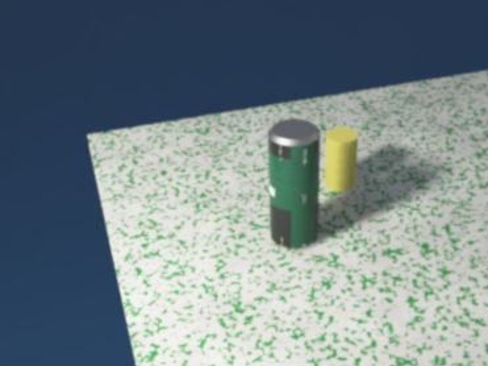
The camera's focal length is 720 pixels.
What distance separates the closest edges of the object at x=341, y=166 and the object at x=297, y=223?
about 3.1 inches
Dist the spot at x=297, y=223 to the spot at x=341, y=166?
about 5.1 inches
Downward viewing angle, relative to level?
about 32 degrees
